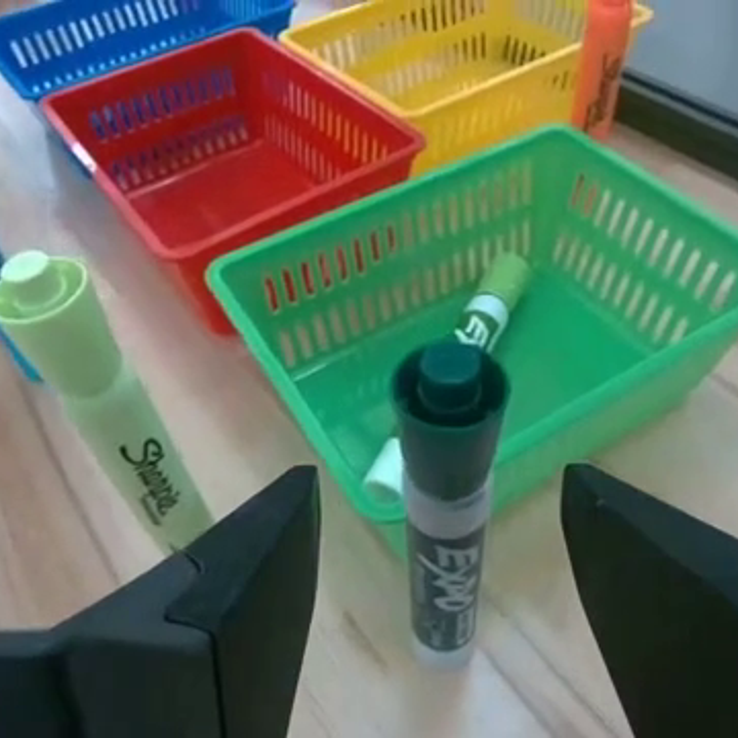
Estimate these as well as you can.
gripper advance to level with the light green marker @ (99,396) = 3.2 cm
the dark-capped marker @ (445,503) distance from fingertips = 0.8 cm
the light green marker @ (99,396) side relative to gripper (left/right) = left
